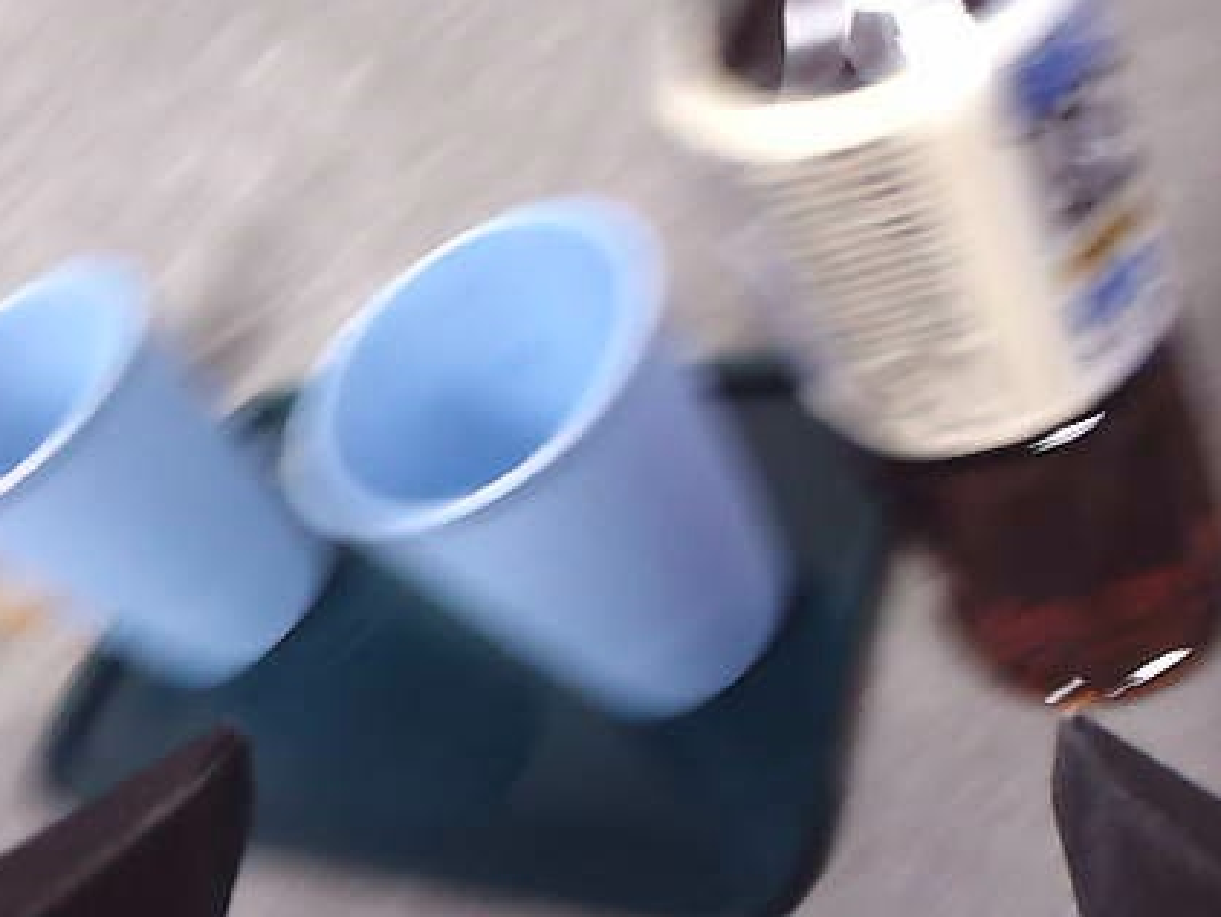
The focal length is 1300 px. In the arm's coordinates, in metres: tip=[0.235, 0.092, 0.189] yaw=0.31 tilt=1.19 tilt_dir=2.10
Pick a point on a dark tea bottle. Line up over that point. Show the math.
Dark tea bottle: at (947, 256)
Where the gripper would land: below the image
Error right in the image ~ 0.034 m
Error up in the image ~ 0.081 m
Image right, in the arm's axes = (cos(yaw), sin(yaw)) = (cos(0.31), sin(0.31)) = (0.952, 0.305)
Image up, in the arm's axes = (-sin(yaw), cos(yaw)) = (-0.305, 0.952)
Move = error right * image right + error up * image up = 0.034 * (0.952, 0.305) + 0.081 * (-0.305, 0.952) = (0.008, 0.087) m
Goal = tip + move = (0.235, 0.092) + (0.008, 0.087) = (0.243, 0.179) m
Distance to move = sqrt(0.008**2 + 0.087**2) = 0.087 m
Already lined up (within 0.02 m)? 0.087 >= 0.02, so no
